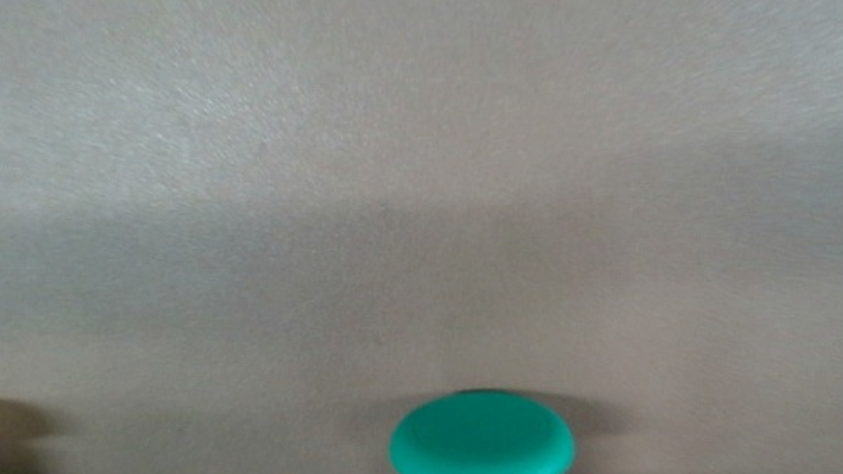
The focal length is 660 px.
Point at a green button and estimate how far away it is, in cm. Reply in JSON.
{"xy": [478, 447], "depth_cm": 13.2}
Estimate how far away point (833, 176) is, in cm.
13.7
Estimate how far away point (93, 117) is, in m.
0.15
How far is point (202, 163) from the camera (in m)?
0.15
